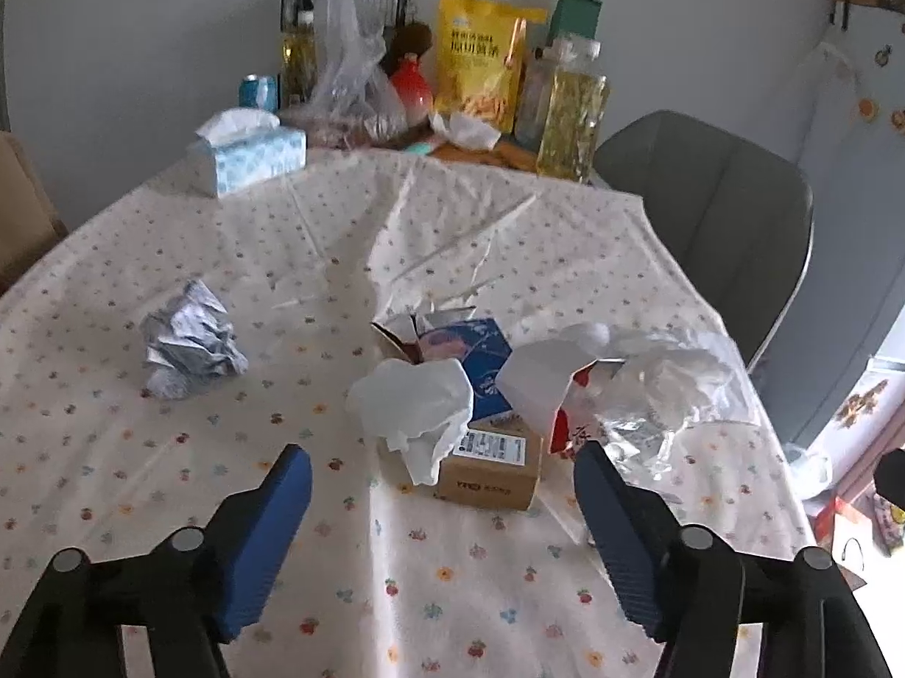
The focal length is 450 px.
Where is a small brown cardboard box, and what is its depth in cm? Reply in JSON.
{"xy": [495, 467], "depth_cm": 19.9}
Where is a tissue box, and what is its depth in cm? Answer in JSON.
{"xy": [225, 168], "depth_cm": 45.3}
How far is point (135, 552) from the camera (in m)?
0.159
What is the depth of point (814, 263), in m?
0.908
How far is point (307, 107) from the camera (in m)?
0.629
